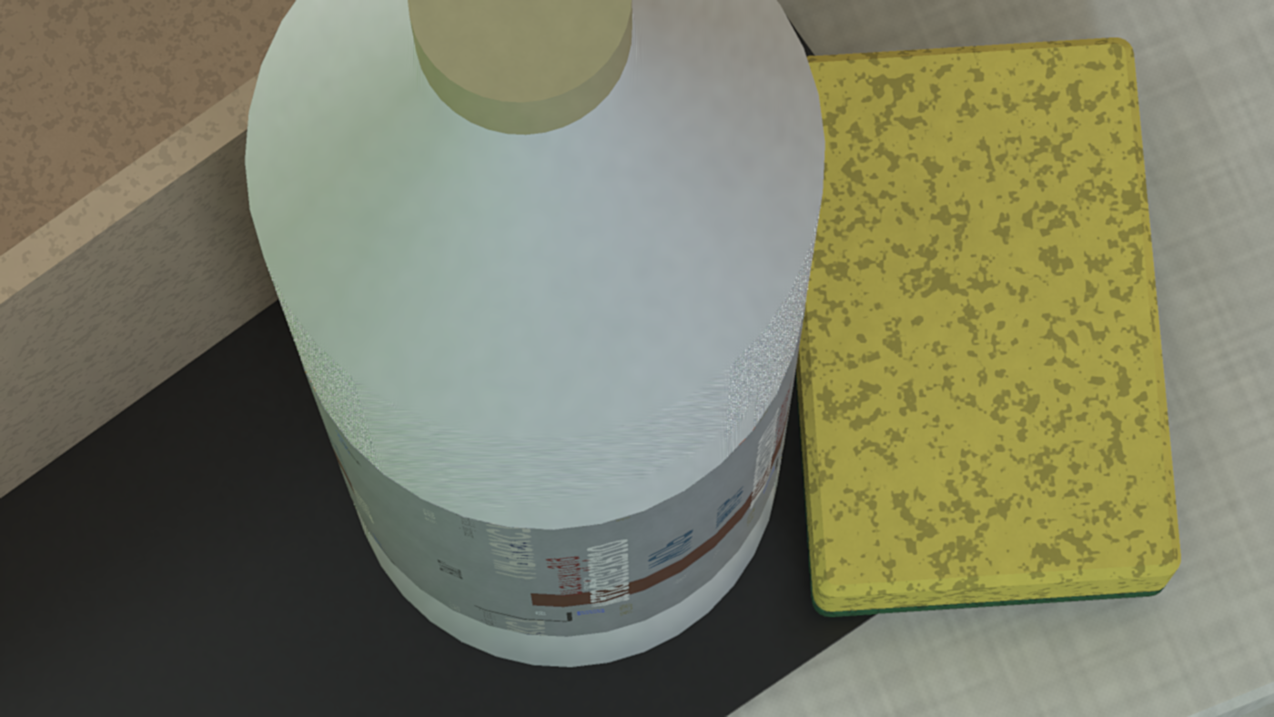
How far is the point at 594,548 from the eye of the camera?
72.6cm

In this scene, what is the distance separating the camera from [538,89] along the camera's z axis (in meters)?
0.56

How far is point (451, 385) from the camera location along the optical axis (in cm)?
62.2

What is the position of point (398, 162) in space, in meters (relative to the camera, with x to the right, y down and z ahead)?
(-0.034, -0.028, 0.596)

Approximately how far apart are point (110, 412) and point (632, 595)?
0.14m

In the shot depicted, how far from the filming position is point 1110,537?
32.79 inches

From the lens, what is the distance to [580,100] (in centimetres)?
56.6

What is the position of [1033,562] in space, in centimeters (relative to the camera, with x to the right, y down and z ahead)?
(7.8, 4.0, 83.2)

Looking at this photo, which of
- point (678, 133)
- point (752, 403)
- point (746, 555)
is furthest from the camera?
point (746, 555)

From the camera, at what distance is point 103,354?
32.39 inches

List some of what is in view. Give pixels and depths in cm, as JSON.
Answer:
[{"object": "sponge", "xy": [984, 335], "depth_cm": 84.2}]

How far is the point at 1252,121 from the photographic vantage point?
2.897 ft

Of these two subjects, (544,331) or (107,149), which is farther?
(107,149)

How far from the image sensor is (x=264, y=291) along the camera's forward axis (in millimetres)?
861

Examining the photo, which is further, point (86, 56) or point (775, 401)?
point (86, 56)

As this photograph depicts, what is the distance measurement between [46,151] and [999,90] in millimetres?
199

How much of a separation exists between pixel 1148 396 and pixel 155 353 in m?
0.20

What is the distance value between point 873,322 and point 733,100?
0.23 metres
